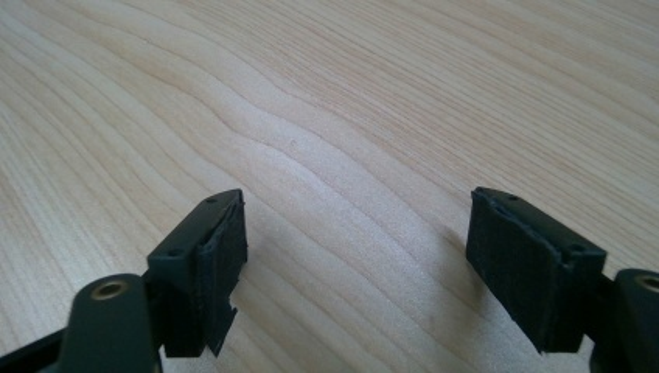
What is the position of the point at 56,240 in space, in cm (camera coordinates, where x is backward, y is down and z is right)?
(-10.7, 1.7, -8.7)

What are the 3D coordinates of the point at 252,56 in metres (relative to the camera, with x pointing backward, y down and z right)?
(-0.150, -0.058, -0.034)

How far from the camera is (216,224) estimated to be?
0.073m

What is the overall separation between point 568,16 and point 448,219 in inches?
5.46

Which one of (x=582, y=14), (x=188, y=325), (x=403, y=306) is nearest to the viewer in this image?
(x=188, y=325)

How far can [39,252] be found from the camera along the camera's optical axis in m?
0.105

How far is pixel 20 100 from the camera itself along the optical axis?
13.5cm

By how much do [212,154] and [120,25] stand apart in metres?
0.092

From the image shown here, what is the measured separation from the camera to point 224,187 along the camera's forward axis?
0.118 metres

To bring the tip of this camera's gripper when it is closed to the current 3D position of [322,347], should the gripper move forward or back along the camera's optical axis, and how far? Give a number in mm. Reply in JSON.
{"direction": "back", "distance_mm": 20}

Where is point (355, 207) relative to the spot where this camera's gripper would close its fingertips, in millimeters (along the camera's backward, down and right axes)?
(-2, -1, 0)

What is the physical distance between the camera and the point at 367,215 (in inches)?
4.44

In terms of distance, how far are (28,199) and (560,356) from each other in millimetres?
166

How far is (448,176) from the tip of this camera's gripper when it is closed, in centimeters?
3.7

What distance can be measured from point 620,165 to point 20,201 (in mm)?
213

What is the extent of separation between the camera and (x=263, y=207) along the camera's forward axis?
0.373 ft

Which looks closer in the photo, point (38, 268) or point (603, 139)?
point (38, 268)

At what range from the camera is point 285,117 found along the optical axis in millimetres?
133

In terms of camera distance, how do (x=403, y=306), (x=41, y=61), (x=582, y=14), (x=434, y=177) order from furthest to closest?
(x=582, y=14) → (x=41, y=61) → (x=434, y=177) → (x=403, y=306)

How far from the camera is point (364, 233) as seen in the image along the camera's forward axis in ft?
0.359

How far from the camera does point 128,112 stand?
0.133m

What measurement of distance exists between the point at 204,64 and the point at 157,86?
0.022 meters

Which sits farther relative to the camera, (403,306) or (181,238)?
(403,306)

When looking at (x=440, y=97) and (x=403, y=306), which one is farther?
(x=440, y=97)

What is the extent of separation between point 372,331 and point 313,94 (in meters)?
0.093

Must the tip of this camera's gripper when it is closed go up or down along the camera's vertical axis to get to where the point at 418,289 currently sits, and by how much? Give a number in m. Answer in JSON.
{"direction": "down", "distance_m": 0.022}

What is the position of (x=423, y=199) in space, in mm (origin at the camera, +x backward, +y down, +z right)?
(-116, 4, 33)
